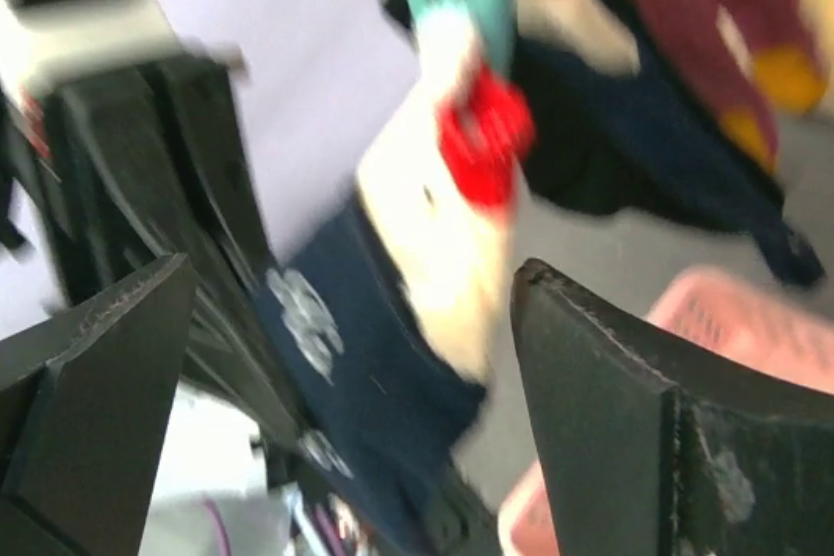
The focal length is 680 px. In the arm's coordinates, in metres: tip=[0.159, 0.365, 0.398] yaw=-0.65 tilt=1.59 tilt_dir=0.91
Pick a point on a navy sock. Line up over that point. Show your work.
Navy sock: at (368, 362)
Spot straight below the gripper: (410, 320)
Gap right in the image ~ -0.021 m
Gap up in the image ~ 0.001 m
Image right, in the arm's axes = (cos(yaw), sin(yaw)) = (cos(-0.65), sin(-0.65)) = (0.796, -0.605)
Image up, in the arm's axes = (-sin(yaw), cos(yaw)) = (0.605, 0.796)
Move = gap right * image right + gap up * image up = -0.021 * (0.796, -0.605) + 0.001 * (0.605, 0.796) = (-0.016, 0.014) m
New position = tip + move = (0.159, 0.365) + (-0.016, 0.014) = (0.143, 0.379) m
Length of the move = sqrt((-0.016)**2 + 0.014**2) = 0.021 m
Lined up to begin with (within 0.02 m)? 0.021 >= 0.02, so no
